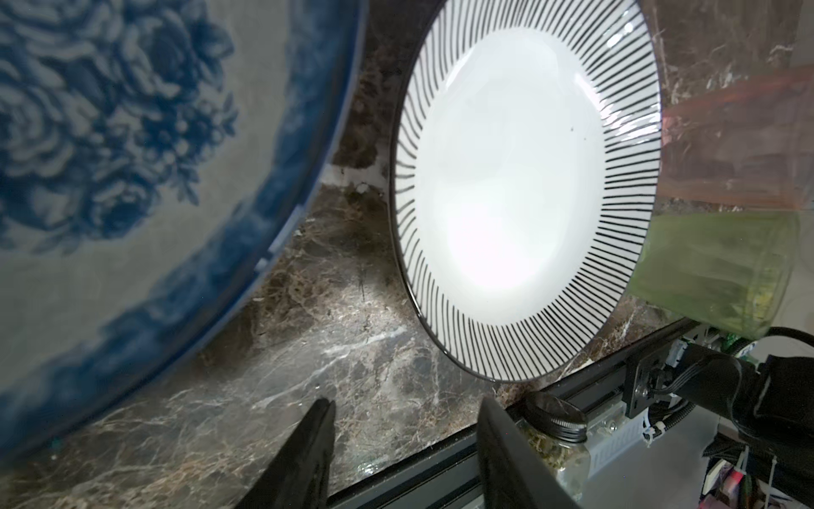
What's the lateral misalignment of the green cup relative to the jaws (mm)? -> 219 right
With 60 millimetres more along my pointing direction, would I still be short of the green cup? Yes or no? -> Yes
